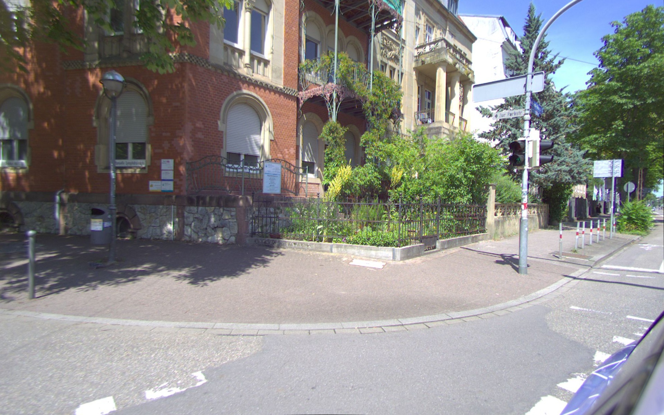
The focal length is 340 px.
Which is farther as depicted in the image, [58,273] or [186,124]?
[186,124]

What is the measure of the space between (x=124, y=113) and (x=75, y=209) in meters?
3.27

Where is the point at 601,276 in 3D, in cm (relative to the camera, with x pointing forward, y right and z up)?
(746, 595, -153)

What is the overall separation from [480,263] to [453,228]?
3.19 m

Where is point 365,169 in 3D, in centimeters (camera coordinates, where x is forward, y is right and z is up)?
(1302, 143, 124)

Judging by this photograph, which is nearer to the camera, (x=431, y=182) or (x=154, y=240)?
(x=154, y=240)

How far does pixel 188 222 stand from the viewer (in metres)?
9.93

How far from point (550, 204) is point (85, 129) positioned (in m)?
25.3

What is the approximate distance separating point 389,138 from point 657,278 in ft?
32.4

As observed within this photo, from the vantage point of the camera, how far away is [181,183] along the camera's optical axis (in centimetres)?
1006

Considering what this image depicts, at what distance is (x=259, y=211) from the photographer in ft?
32.1

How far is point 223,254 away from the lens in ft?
27.1

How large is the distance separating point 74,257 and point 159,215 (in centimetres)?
286

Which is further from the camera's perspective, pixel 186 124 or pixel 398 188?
pixel 398 188

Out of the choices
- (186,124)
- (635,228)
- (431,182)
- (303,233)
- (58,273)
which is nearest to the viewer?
(58,273)

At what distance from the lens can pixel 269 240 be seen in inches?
362

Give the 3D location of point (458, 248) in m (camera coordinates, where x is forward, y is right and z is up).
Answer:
(9.95, 3.78, -1.27)

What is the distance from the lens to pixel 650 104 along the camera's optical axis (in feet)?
62.4

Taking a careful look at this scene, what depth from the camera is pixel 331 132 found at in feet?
39.6

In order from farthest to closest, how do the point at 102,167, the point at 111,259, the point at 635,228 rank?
the point at 635,228
the point at 102,167
the point at 111,259

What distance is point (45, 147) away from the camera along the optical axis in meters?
11.2

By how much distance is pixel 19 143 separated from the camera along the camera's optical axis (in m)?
12.8

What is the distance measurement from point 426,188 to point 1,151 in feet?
49.3
